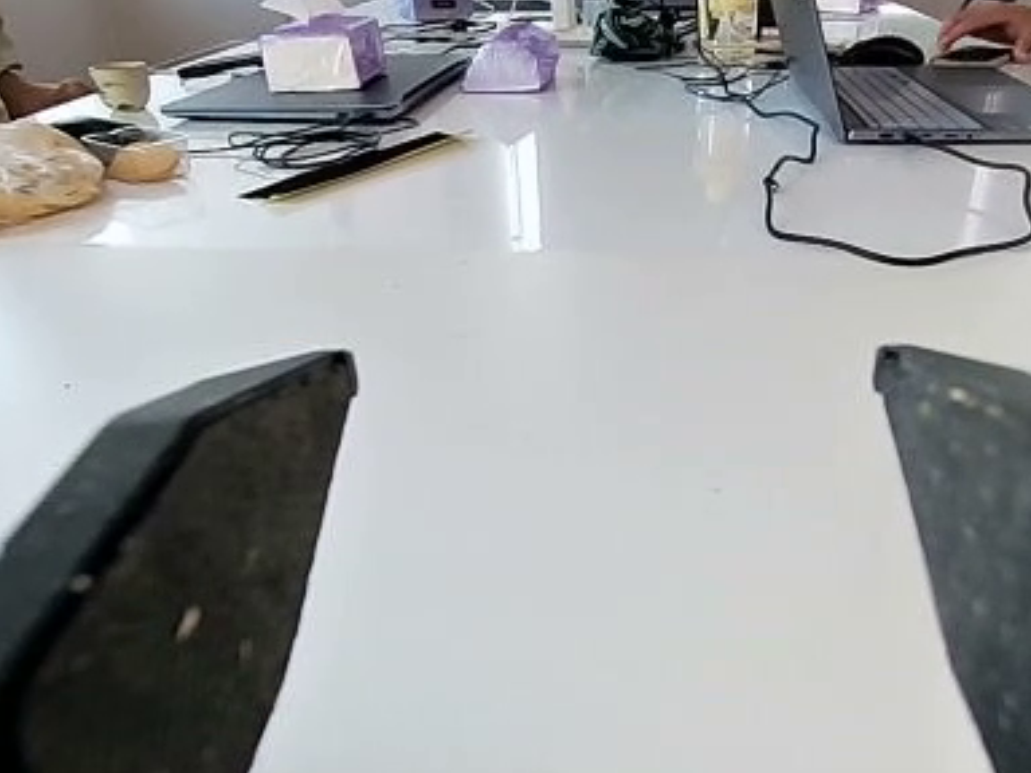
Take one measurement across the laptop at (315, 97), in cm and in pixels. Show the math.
Real span ~ 30.1 cm
Edge pixels: (179, 117), (461, 77)
Apparent span = sqrt((461 - 179)**2 + (117 - 77)**2) = 285 px
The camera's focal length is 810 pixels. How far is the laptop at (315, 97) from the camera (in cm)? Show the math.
Distance from the camera = focal length * real span / apparent span = 810 * 30.1 / 285 = 85.5 cm
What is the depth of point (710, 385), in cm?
35.0
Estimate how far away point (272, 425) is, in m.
0.082
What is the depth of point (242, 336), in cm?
39.5
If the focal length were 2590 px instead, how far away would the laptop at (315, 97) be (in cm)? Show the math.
Distance from the camera = focal length * real span / apparent span = 2590 * 30.1 / 285 = 273.5 cm
